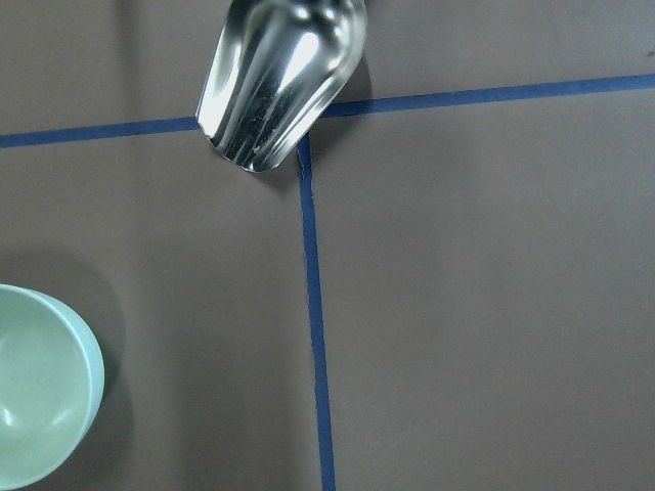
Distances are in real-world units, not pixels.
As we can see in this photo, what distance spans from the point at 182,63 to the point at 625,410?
41.8 centimetres

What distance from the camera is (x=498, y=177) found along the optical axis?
1.141ft

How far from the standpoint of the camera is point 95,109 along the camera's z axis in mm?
365

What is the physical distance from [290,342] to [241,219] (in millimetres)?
100

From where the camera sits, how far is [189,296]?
360 millimetres

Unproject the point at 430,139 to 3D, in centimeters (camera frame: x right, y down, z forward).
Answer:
(7.5, -7.7, 35.1)

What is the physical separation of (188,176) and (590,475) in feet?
1.212

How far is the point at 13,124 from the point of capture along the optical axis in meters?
0.369

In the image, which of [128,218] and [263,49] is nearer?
[263,49]

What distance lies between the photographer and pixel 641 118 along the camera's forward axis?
0.343 meters

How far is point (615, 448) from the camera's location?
1.121 ft

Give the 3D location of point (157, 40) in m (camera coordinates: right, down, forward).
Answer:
(-0.132, -0.157, 0.363)

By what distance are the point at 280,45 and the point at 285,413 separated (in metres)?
0.269

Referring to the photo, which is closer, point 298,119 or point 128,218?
point 298,119

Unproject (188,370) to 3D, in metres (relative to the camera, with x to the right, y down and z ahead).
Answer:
(-0.106, 0.097, 0.360)

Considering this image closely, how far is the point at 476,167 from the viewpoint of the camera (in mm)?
349

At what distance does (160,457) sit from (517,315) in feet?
0.947

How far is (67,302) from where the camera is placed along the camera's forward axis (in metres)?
0.367

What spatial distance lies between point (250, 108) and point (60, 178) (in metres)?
0.160

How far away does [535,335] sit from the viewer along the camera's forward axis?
1.134ft
